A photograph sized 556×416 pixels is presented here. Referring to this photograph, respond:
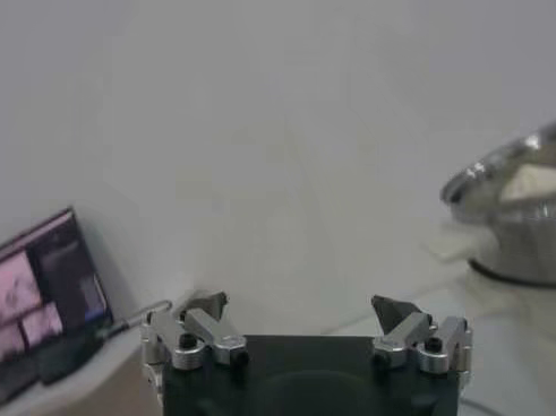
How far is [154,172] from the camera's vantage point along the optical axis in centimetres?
77.1

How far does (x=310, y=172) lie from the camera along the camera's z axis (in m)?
0.702

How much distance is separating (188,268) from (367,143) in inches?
17.29

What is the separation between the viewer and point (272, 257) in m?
0.739

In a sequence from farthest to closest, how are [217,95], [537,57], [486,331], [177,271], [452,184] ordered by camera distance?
[177,271], [217,95], [537,57], [486,331], [452,184]

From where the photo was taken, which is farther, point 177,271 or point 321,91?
point 177,271

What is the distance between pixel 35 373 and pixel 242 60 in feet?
2.102

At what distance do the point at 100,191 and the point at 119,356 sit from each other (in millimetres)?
400

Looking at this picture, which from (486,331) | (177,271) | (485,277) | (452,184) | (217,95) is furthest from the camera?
(177,271)

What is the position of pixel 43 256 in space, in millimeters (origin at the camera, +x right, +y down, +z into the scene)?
(-517, 106, 826)

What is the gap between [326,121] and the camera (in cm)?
68.4

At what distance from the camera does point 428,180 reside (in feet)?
2.156

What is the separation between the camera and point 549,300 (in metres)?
0.283

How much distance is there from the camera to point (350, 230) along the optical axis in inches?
27.51

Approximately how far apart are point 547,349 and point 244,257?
530 mm

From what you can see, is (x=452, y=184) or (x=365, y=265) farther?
(x=365, y=265)

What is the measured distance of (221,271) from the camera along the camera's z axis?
766mm

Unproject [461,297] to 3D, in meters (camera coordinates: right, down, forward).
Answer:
(0.182, 0.089, 0.363)

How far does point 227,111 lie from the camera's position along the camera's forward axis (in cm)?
72.2

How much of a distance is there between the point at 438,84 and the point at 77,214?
2.543 feet

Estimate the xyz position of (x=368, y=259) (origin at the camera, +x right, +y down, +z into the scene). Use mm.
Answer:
(171, 97, 698)

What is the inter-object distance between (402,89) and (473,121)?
5.21 inches

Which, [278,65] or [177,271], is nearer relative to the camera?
[278,65]
